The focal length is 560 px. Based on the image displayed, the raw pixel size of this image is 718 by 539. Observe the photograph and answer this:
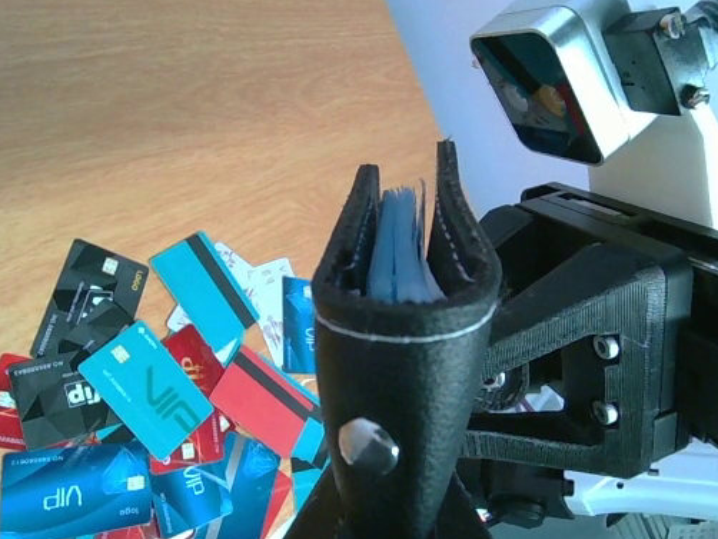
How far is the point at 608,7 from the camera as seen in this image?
0.424 ft

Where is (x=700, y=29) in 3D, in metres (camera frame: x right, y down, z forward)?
(0.078, -0.055, 0.125)

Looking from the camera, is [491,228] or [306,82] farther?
[306,82]

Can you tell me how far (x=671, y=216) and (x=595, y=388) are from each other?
2.16 inches

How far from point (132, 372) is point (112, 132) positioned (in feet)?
0.586

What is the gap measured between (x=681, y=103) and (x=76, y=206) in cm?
37.8

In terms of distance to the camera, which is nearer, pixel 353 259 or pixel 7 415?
pixel 353 259

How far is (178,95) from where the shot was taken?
0.472 m

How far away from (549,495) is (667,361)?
343 millimetres

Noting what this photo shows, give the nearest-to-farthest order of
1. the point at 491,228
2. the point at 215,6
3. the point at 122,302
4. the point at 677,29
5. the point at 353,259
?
the point at 353,259 → the point at 677,29 → the point at 491,228 → the point at 122,302 → the point at 215,6

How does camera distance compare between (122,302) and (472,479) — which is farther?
(472,479)

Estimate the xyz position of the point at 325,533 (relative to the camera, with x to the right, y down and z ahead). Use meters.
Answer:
(-0.004, 0.032, 0.066)

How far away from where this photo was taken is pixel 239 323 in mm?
453

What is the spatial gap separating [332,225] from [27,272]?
0.269 m

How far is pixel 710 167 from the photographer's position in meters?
0.142

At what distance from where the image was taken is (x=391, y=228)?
0.267 ft

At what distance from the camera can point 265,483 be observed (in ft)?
1.419

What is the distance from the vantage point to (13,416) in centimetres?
33.6

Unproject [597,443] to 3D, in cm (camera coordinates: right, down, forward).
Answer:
(6.6, 4.8, 15.0)

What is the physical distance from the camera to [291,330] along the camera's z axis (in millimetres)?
486

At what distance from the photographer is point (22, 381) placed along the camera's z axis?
0.344 metres

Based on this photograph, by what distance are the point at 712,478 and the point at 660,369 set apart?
333mm

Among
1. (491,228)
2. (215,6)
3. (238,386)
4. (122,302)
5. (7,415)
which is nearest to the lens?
(491,228)
